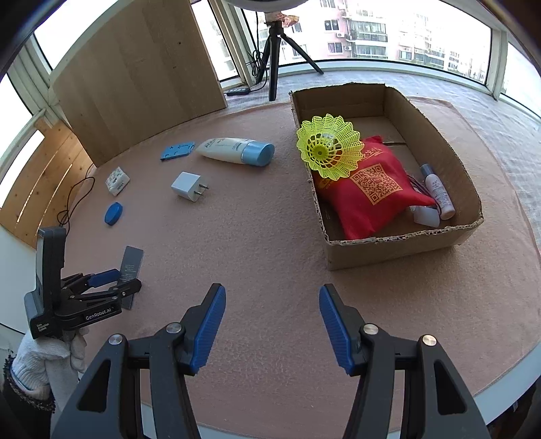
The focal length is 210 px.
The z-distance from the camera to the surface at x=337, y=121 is 166 mm.
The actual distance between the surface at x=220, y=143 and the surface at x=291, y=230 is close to 185 mm.
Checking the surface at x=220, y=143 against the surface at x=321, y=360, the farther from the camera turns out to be the surface at x=220, y=143.
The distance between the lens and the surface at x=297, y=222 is 232 mm.
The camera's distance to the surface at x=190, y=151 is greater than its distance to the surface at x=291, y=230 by 130 mm.
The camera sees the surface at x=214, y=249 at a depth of 242 mm.
